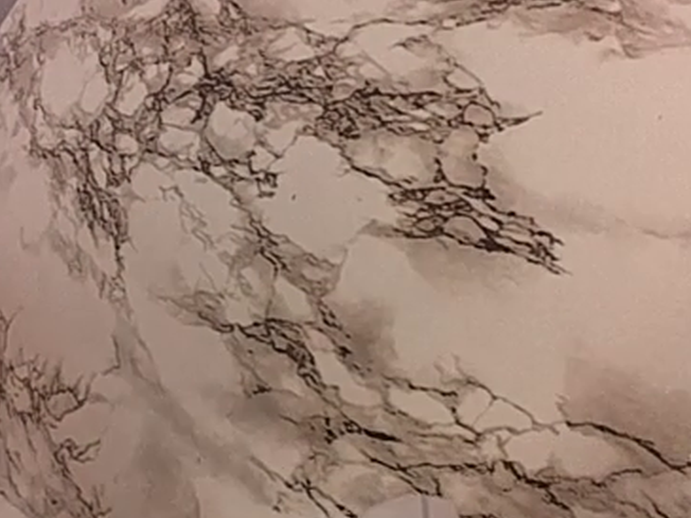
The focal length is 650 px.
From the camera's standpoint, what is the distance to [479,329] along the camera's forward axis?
200mm

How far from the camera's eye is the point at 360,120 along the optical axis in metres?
0.254

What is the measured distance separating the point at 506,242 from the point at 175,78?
20.9 cm

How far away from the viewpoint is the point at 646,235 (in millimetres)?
183

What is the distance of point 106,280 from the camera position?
0.302 meters

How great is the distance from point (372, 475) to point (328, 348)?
0.048 meters

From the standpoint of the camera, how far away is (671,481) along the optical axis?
6.14 inches

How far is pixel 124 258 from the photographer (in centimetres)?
30.0

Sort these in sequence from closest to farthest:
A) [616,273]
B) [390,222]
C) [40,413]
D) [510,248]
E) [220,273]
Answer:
[616,273] < [510,248] < [390,222] < [220,273] < [40,413]

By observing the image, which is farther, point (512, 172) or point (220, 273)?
point (220, 273)

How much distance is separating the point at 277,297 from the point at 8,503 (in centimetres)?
19.2

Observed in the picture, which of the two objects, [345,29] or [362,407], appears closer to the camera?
[362,407]

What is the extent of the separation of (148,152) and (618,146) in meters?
0.224

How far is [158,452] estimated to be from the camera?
0.250 meters

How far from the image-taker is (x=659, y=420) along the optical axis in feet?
0.536

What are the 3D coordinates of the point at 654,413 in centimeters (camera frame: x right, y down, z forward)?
(8.7, 4.2, 16.5)

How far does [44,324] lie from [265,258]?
147 millimetres

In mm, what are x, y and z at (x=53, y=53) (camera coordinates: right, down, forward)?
(-210, -153, 428)

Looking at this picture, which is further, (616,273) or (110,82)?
(110,82)

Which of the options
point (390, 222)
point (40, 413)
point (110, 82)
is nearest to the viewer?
point (390, 222)

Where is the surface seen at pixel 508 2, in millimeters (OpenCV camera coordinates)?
(64, -101, 238)

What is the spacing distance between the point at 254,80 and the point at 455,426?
18.5 cm

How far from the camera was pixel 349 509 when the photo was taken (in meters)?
0.201
